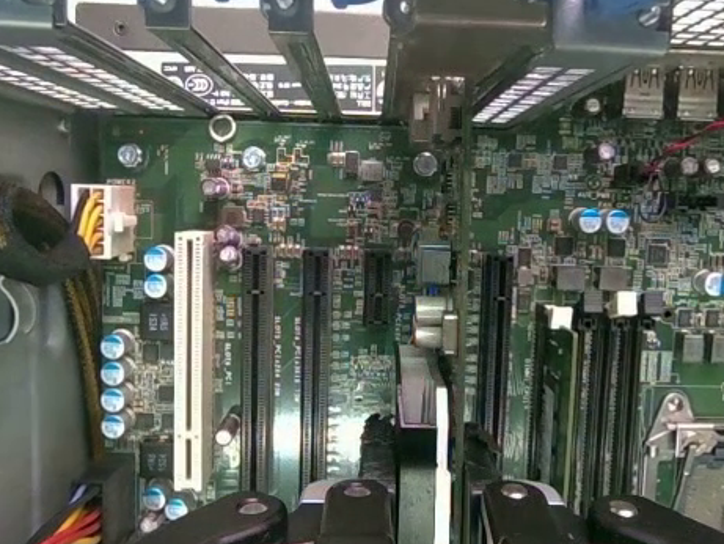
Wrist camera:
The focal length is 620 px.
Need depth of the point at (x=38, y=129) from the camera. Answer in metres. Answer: Around 0.19 metres
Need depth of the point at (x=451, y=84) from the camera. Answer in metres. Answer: Around 0.14 metres
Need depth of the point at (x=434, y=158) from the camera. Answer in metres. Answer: Around 0.21 metres
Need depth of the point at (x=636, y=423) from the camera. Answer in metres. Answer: Around 0.22 metres
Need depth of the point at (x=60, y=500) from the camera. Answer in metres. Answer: Around 0.21 metres
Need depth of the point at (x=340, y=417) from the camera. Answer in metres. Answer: Around 0.22 metres
